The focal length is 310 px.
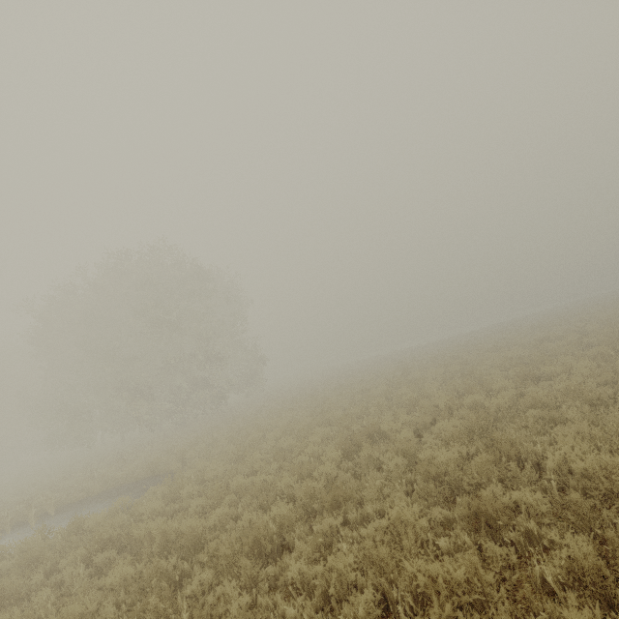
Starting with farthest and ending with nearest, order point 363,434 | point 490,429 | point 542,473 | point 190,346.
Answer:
1. point 190,346
2. point 363,434
3. point 490,429
4. point 542,473

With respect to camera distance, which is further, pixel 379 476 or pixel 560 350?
pixel 560 350

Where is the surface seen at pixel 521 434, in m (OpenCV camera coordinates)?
(4.71, 2.78, 6.87)

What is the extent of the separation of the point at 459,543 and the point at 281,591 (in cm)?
273

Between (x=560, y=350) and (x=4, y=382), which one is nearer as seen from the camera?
(x=560, y=350)

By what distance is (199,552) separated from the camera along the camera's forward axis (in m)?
6.08

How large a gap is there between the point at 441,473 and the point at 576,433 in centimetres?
266

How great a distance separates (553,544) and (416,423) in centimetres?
661

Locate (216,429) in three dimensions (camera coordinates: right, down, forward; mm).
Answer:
(-5876, 7581, 19484)

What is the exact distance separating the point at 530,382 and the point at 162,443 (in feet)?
67.6

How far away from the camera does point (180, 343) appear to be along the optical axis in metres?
26.6

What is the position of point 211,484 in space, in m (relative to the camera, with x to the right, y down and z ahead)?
(-3.04, 5.40, 9.57)

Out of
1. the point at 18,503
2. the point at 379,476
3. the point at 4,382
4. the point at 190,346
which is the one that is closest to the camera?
the point at 379,476

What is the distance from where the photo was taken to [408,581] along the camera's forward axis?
146 inches

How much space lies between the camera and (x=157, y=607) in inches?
172

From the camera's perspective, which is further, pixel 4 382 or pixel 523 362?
pixel 4 382

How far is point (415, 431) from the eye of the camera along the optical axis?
966 centimetres

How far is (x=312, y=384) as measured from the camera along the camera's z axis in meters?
33.6

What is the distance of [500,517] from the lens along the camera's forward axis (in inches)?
164

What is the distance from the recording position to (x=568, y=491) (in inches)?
183

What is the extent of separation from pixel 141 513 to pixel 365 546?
694 cm

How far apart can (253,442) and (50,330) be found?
2669 centimetres

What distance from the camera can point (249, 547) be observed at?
5582 millimetres
